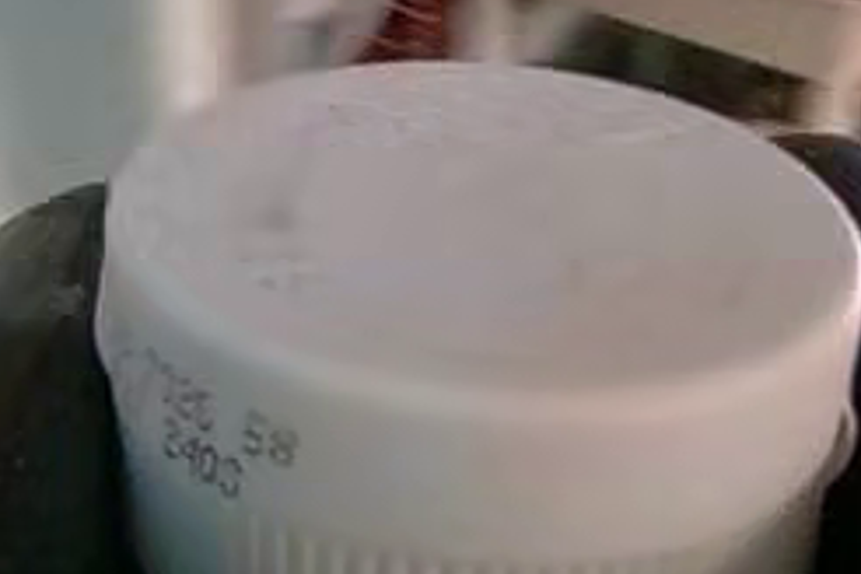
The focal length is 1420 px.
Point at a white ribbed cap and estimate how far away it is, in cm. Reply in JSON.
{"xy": [481, 344], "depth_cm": 6.0}
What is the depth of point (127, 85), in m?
0.42
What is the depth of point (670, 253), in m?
0.07
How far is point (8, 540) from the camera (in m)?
0.06
